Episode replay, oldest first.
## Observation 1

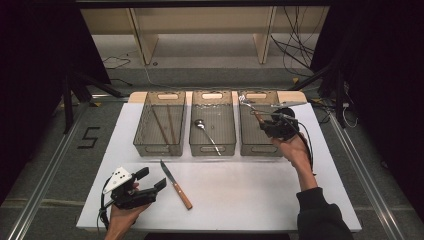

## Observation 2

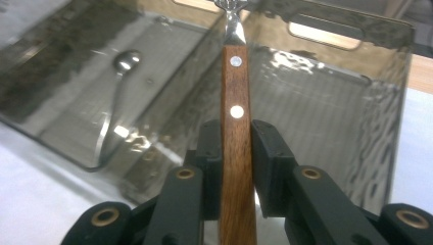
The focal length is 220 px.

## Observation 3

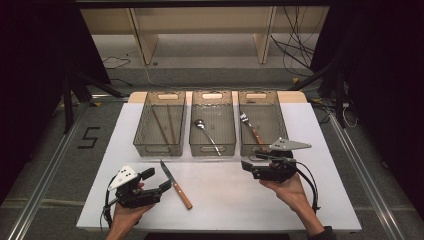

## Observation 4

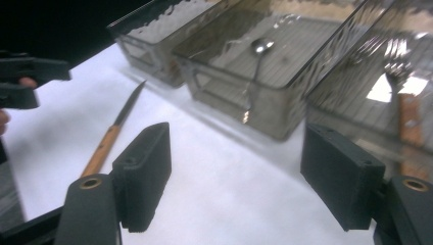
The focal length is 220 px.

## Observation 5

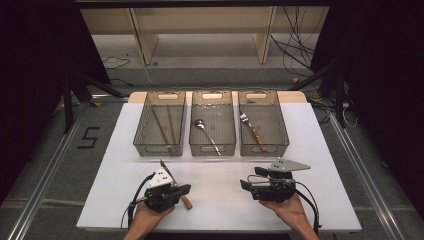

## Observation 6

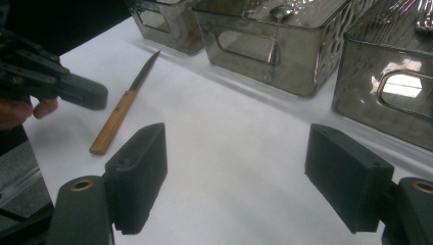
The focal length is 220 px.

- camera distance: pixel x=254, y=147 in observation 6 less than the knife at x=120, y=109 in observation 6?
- Yes
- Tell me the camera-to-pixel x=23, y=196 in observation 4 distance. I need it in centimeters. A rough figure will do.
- Roughly 27 centimetres from the viewpoint.
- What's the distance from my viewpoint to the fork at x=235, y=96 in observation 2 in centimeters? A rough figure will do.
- Depth: 10 centimetres.
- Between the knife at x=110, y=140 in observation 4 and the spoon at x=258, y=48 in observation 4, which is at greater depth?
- The spoon lies farther out.
